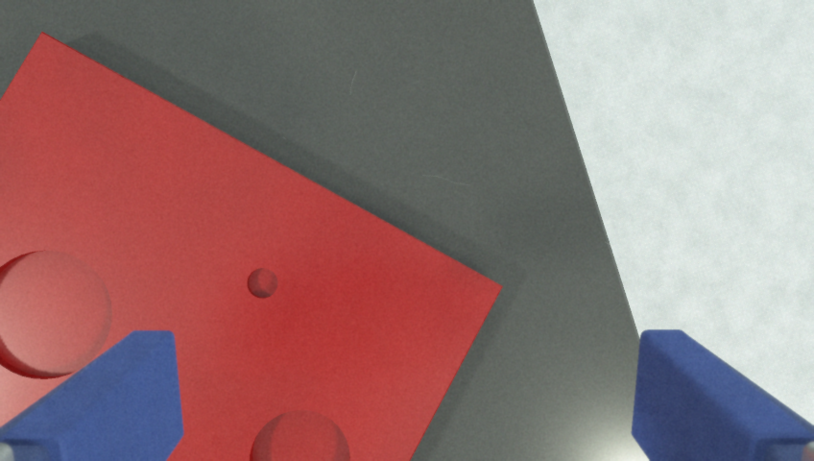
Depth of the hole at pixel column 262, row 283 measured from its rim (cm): 0.3
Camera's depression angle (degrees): 85
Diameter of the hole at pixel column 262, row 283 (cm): 1.1
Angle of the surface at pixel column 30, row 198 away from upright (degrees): 90
